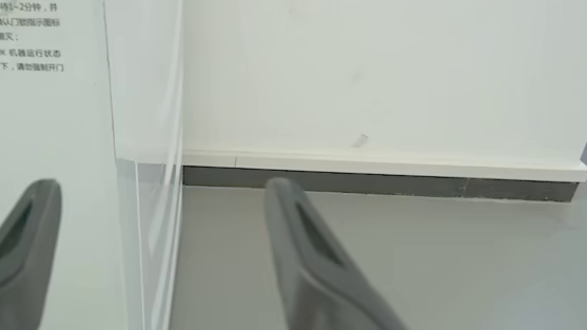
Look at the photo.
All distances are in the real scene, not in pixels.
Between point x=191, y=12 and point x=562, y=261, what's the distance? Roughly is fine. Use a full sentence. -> Point x=562, y=261 lies at a distance from point x=191, y=12 of about 70 cm.
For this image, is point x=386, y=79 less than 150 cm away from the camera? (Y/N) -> Y.
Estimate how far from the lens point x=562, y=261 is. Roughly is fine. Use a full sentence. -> In camera coordinates, point x=562, y=261 has a depth of 93 cm.
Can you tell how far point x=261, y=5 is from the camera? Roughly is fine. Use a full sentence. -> The depth of point x=261, y=5 is 83 cm.
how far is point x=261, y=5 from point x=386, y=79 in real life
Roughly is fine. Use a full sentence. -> The actual distance between point x=386, y=79 and point x=261, y=5 is close to 24 cm.
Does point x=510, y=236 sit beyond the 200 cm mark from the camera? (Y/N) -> N.
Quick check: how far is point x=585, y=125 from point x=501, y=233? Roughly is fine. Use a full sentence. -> Point x=501, y=233 lies at a distance from point x=585, y=125 of about 22 cm.
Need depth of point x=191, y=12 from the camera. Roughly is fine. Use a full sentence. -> From the viewpoint of this photo, point x=191, y=12 is 82 cm away.
